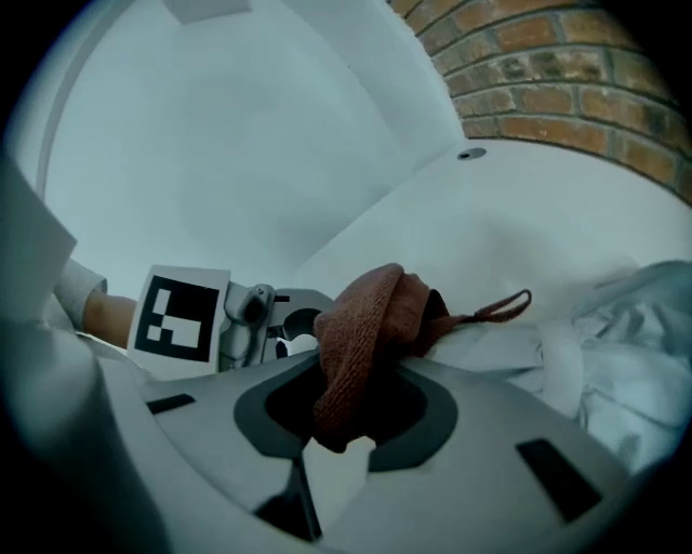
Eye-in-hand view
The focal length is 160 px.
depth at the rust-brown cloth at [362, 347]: 2.9 inches.
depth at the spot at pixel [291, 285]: 16.5 inches.
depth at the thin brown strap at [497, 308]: 4.5 inches.
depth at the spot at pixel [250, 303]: 4.3 inches.
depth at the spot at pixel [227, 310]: 3.8 inches.
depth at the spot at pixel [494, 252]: 5.7 inches.
